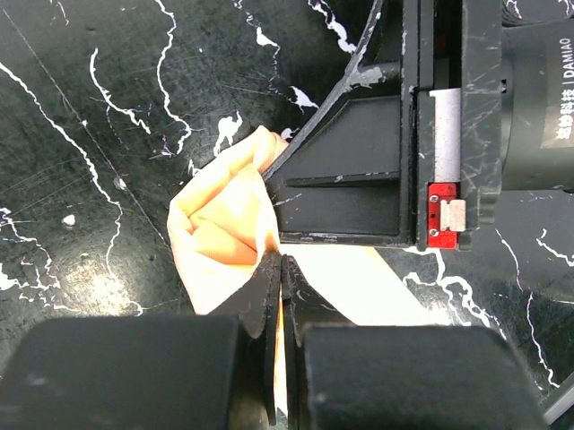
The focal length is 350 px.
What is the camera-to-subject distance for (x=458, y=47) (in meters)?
0.106

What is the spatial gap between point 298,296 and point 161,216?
0.317ft

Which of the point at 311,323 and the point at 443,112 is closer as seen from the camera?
the point at 311,323

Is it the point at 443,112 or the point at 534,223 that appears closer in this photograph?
the point at 443,112

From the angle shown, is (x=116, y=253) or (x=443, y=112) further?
(x=116, y=253)

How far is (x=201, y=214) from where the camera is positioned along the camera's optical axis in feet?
0.522

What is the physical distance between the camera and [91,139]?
153 mm

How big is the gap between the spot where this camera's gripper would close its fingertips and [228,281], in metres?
0.025

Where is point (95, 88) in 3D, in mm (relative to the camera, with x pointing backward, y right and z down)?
(-151, -84, -57)

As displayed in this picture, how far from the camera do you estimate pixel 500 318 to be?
0.789 ft

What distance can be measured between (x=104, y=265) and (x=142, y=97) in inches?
3.12

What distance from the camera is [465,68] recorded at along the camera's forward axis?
0.325ft

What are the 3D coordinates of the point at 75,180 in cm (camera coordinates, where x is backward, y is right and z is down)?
(-15.3, -9.4, -1.7)

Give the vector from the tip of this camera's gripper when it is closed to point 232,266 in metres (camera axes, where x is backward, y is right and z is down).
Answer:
(-0.001, -0.022, 0.001)

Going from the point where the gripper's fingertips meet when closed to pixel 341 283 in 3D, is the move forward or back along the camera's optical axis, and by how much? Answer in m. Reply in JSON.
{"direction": "forward", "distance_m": 0.043}

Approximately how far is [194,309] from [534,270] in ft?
0.763

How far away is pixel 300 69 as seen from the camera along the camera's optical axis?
0.177 meters

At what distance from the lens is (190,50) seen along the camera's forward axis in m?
0.160

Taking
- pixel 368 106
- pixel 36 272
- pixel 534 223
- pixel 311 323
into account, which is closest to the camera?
pixel 311 323

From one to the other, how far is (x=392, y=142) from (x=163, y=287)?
0.406ft

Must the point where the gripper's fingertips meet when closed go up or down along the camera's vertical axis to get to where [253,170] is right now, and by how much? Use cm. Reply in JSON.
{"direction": "up", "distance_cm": 4.1}

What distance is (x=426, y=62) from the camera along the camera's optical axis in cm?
11.4

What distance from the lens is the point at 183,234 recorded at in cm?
15.4

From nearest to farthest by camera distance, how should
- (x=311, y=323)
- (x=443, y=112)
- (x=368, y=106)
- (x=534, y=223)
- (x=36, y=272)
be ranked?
1. (x=311, y=323)
2. (x=443, y=112)
3. (x=368, y=106)
4. (x=36, y=272)
5. (x=534, y=223)

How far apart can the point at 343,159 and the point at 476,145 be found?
49 millimetres

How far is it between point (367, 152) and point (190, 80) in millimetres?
90

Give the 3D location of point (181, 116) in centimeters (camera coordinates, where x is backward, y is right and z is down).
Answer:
(-16.3, -5.0, -4.7)
